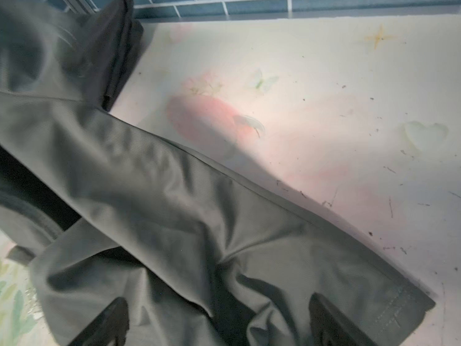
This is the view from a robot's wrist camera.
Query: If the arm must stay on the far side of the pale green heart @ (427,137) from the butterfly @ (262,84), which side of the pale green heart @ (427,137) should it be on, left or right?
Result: right
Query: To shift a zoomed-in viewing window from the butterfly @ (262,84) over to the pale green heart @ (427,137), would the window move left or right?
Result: right
